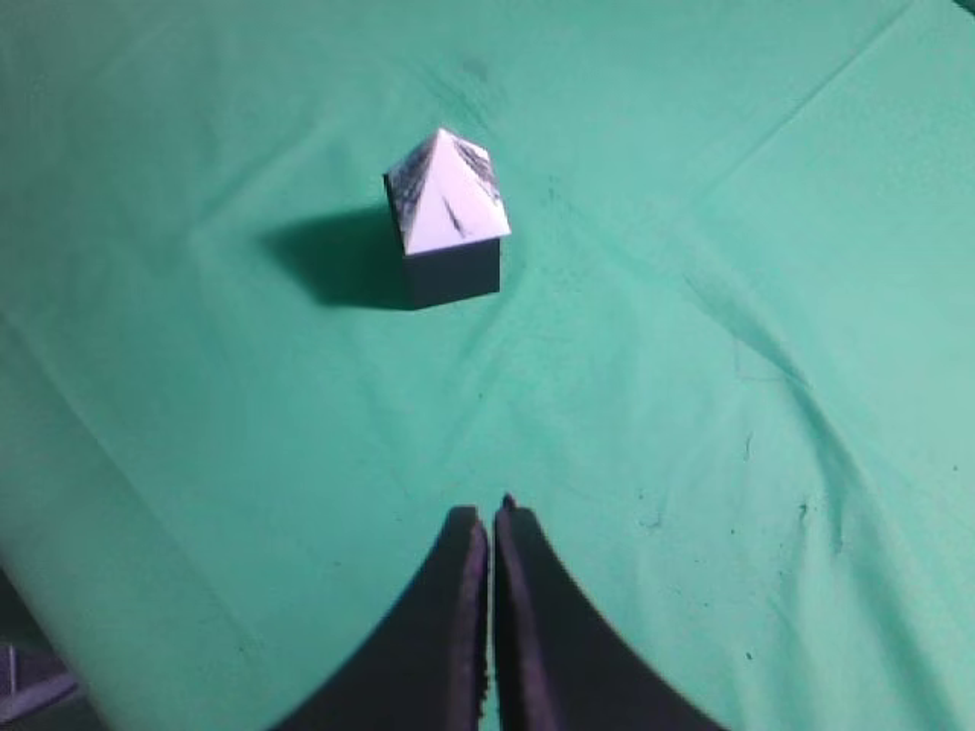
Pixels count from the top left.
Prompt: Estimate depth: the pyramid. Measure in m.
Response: About 0.404 metres.

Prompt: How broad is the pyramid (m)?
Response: About 0.059 metres.

